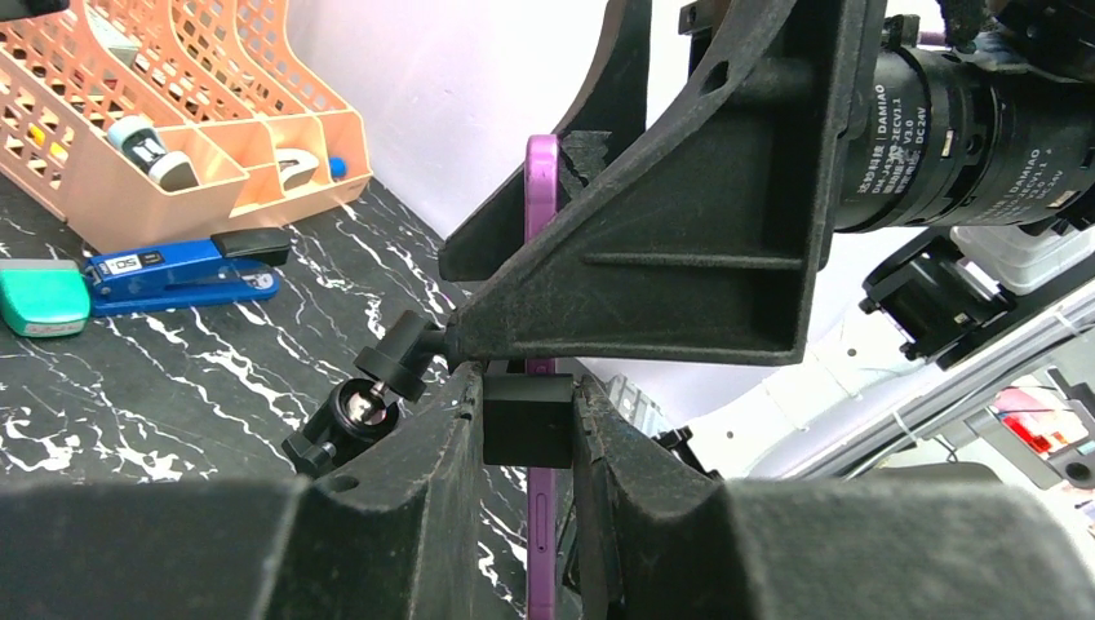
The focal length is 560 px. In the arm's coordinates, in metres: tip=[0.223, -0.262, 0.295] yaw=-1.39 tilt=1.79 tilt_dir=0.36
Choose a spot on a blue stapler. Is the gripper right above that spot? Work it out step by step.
Blue stapler: pixel (181, 271)
Going straight down, the gripper lands at: (528, 381)
Error right in the image: about -0.142 m
Error up in the image: about 0.252 m
Image right, in the arm's axes = (cos(yaw), sin(yaw)) = (cos(-1.39), sin(-1.39)) = (0.180, -0.984)
Image up, in the arm's axes = (-sin(yaw), cos(yaw)) = (0.984, 0.180)
Move = error right * image right + error up * image up = -0.142 * (0.180, -0.984) + 0.252 * (0.984, 0.180) = (0.222, 0.185) m
Goal = tip + move = (0.223, -0.262) + (0.222, 0.185) = (0.445, -0.077) m
Length of the move = sqrt(0.222^2 + 0.185^2) = 0.289 m
Lined up (within 0.02 m)? 0.289 >= 0.02, so no
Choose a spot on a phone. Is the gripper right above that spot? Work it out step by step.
Phone: pixel (540, 194)
Going straight down, the gripper lands at: (528, 381)
Error right in the image: about -0.027 m, ignoring height (the point only appears right of the landing spot because of the viewpoint)
Error up in the image: about 0.015 m
Image right, in the arm's axes = (cos(yaw), sin(yaw)) = (cos(-1.39), sin(-1.39)) = (0.180, -0.984)
Image up, in the arm's axes = (-sin(yaw), cos(yaw)) = (0.984, 0.180)
Move = error right * image right + error up * image up = -0.027 * (0.180, -0.984) + 0.015 * (0.984, 0.180) = (0.010, 0.029) m
Goal = tip + move = (0.223, -0.262) + (0.010, 0.029) = (0.233, -0.233) m
Length of the move = sqrt(0.010^2 + 0.029^2) = 0.031 m
Lined up (within 0.02 m)? 0.031 >= 0.02, so no
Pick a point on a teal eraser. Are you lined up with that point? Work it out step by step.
Teal eraser: pixel (40, 297)
Going straight down, the gripper lands at: (528, 381)
Error right in the image: about -0.192 m
Error up in the image: about 0.185 m
Image right, in the arm's axes = (cos(yaw), sin(yaw)) = (cos(-1.39), sin(-1.39)) = (0.180, -0.984)
Image up, in the arm's axes = (-sin(yaw), cos(yaw)) = (0.984, 0.180)
Move = error right * image right + error up * image up = -0.192 * (0.180, -0.984) + 0.185 * (0.984, 0.180) = (0.147, 0.222) m
Goal = tip + move = (0.223, -0.262) + (0.147, 0.222) = (0.370, -0.040) m
Length of the move = sqrt(0.147^2 + 0.222^2) = 0.266 m
Lined up (within 0.02 m)? 0.266 >= 0.02, so no
